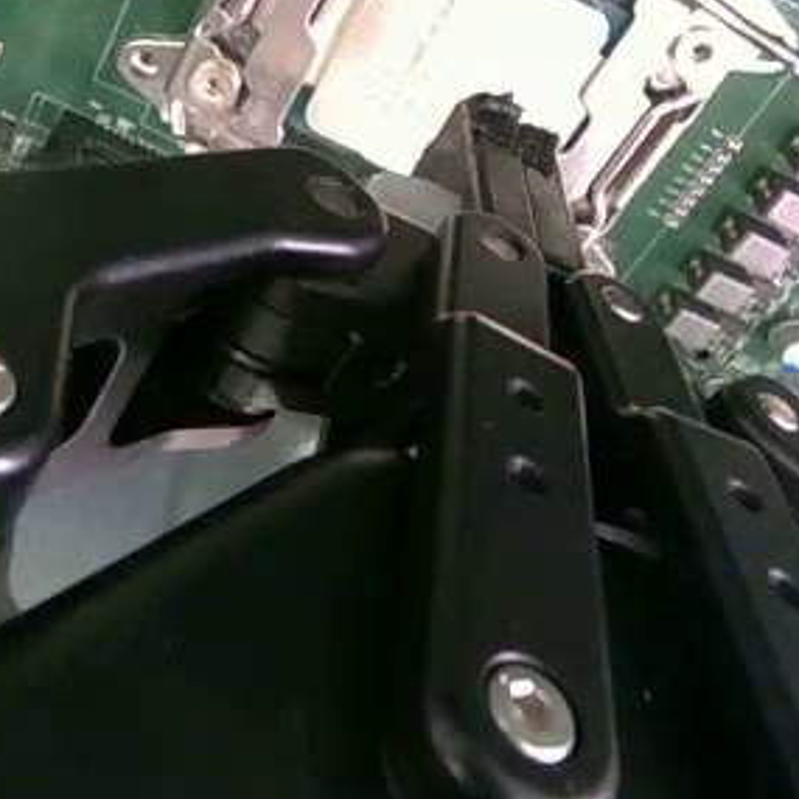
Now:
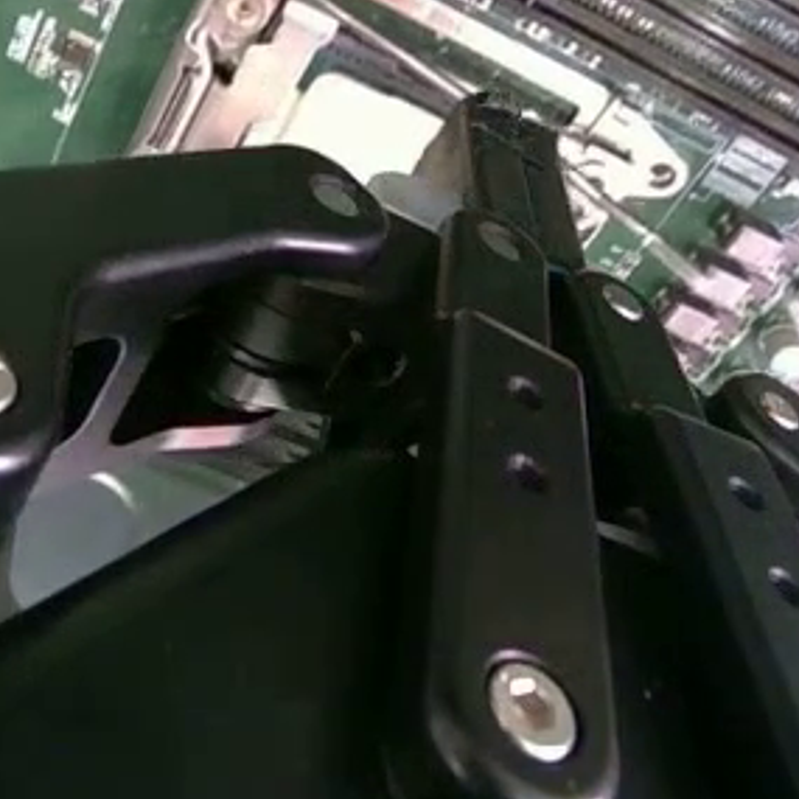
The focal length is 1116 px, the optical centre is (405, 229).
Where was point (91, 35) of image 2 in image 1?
out of view
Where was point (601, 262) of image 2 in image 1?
[699, 147]
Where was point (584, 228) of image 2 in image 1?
[686, 105]
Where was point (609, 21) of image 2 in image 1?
out of view
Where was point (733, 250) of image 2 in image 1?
out of view
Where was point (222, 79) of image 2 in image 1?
out of view
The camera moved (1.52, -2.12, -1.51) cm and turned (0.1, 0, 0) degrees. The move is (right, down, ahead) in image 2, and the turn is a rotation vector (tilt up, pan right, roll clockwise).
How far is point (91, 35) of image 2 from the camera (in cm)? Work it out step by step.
Same point in image 1: out of view, so can't triangulate
Depth by eye ≈ 19.5 cm
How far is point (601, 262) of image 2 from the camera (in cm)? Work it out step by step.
Same point in image 1: (699, 147)
Lens distortion: small
Corrected for the turn = (699, 147) rotated by (-0.1, 0, 0) degrees = (699, 149)
Disparity in y = 149 - 262 = -113 px
Pixels from centre = 149 - 229 = -80 px
Depth = (focal length · move down - pixels from centre · move ahead) / disparity = (1116 · (-2.12) - (-80) · (-1.51)) / (-113) = (-2365.92 - 120.8) / (-113) = -2486.72 / (-113) = 22.0 cm
